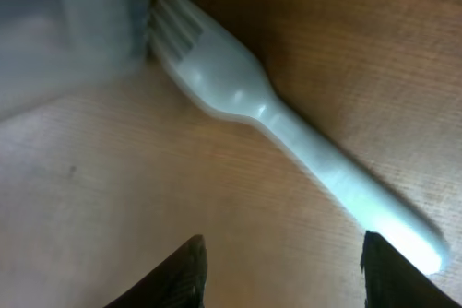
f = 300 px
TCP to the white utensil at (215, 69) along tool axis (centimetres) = 4
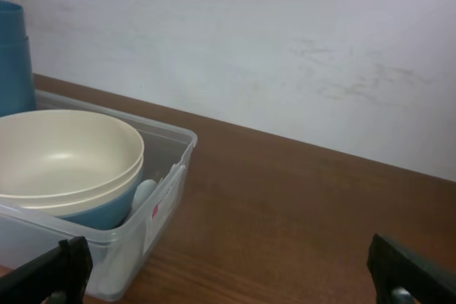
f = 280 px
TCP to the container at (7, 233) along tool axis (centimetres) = 9
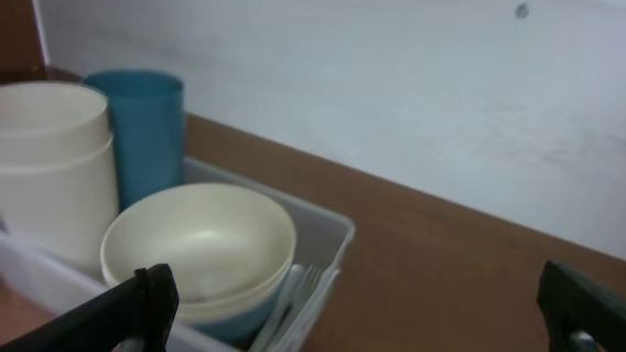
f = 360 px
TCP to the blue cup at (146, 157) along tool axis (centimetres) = 25
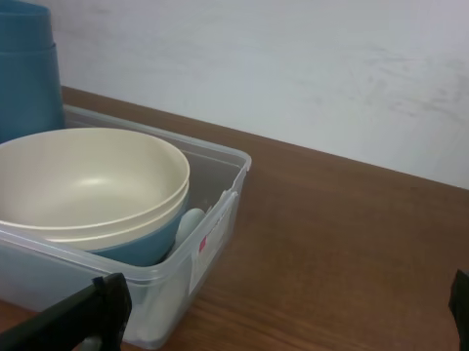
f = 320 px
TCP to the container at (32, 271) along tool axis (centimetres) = 9
